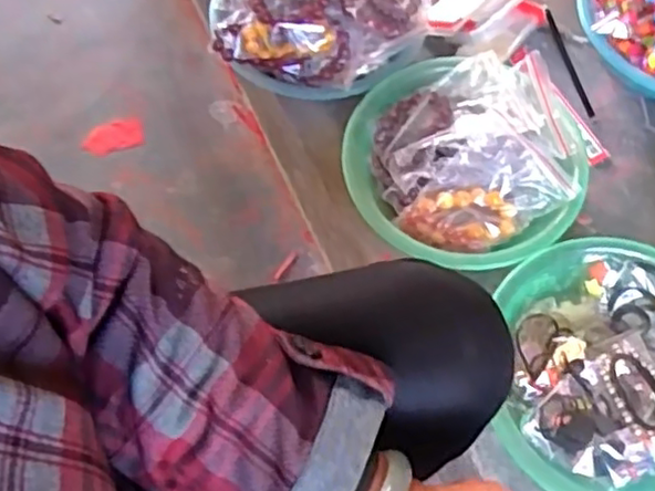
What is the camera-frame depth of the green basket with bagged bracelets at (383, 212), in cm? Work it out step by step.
Opposite edges: (340, 165), (588, 165)
Actual size across the view ≈ 25.1 cm
Size in the image = 588 − 340 = 248 px
Focal length ≈ 710 px
Depth = focal length × actual size / size in the image = 710 × 25.1 / 248 = 71.9 cm
